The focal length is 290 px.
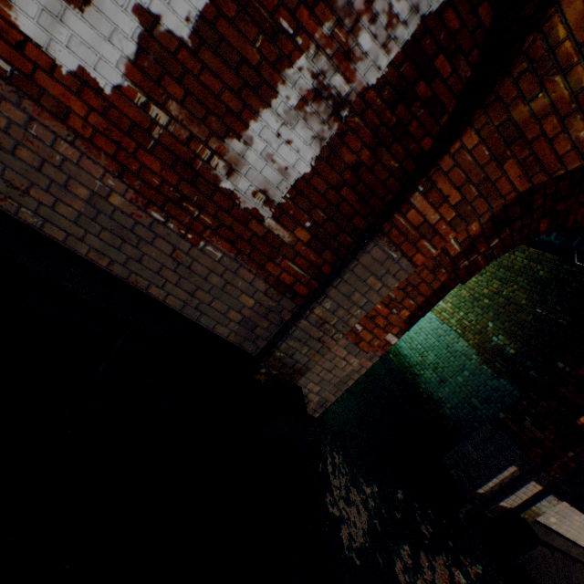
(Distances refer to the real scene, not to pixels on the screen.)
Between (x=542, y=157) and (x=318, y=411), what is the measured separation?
2.95 m

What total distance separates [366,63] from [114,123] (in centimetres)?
168

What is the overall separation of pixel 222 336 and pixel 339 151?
180cm

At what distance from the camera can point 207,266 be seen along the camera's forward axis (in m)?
2.34

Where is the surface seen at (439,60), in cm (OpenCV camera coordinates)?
(99, -156, 197)

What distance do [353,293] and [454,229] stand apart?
907mm

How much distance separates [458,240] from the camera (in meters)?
2.40

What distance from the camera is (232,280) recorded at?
2.42 m

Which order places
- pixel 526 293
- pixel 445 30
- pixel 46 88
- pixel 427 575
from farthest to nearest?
pixel 526 293 > pixel 427 575 > pixel 445 30 > pixel 46 88

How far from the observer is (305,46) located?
1.83 meters

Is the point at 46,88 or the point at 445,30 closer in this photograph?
the point at 46,88

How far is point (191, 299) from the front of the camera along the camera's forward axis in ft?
8.01

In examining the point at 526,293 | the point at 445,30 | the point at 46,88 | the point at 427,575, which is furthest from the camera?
the point at 526,293

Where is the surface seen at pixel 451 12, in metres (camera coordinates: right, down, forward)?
(1.02, -1.78, 1.86)

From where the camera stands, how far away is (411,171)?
2248 millimetres

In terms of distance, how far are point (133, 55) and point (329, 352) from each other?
2.58 meters

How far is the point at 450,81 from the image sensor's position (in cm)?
203

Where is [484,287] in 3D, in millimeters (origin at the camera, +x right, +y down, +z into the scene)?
(4489, -96, 6824)

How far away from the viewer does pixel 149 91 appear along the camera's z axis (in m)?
1.82

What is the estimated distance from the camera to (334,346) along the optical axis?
2.73 metres

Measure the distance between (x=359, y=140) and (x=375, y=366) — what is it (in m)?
6.72

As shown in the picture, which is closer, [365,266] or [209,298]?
[365,266]

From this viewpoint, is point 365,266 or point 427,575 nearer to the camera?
point 365,266
